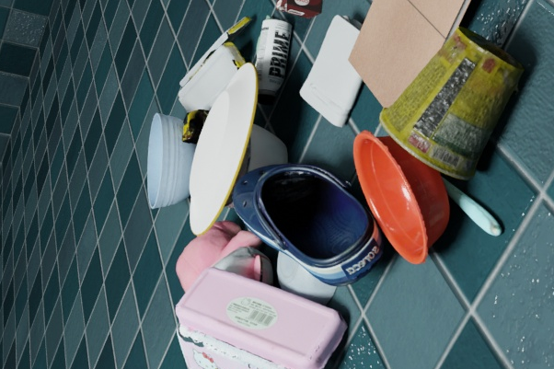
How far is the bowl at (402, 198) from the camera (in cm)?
77.8
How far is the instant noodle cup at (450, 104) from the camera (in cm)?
73.8
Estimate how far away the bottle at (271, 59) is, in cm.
115.4
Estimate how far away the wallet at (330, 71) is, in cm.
98.9
